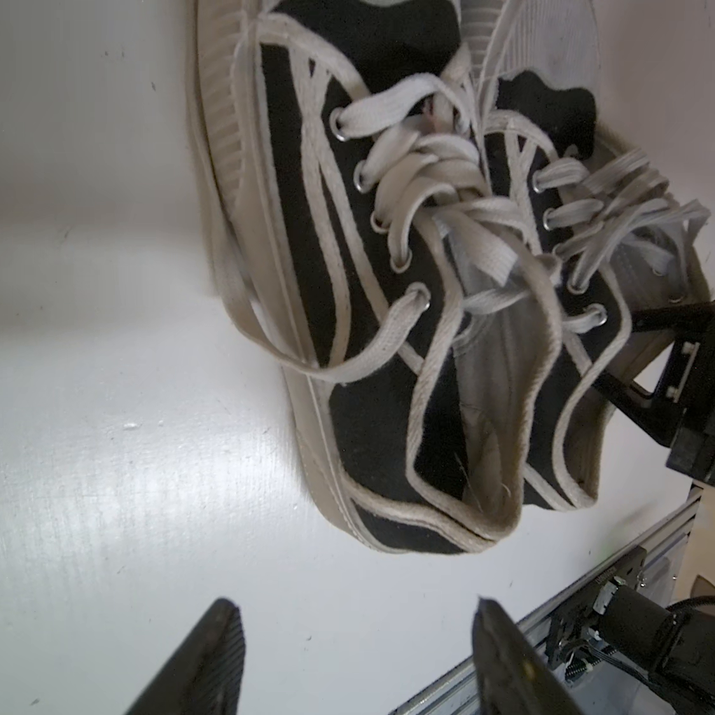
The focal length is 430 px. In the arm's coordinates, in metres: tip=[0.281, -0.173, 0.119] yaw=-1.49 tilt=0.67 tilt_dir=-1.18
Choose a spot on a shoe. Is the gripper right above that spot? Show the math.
Shoe: at (361, 231)
Where the gripper would land: (205, 453)
Error right in the picture ≈ 0.039 m
Error up in the picture ≈ 0.080 m
Picture right, in the arm's axes = (cos(yaw), sin(yaw)) = (cos(-1.49), sin(-1.49)) = (0.081, -0.997)
Picture up, in the arm's axes = (-sin(yaw), cos(yaw)) = (0.997, 0.081)
Move = error right × picture right + error up × picture up = 0.039 × (0.081, -0.997) + 0.080 × (0.997, 0.081) = (0.083, -0.032) m
New position = tip + move = (0.281, -0.173) + (0.083, -0.032) = (0.364, -0.205) m
Length of the move = √(0.083² + (-0.032)²) = 0.089 m
Lined up (within 0.02 m)? 0.089 ≥ 0.02, so no
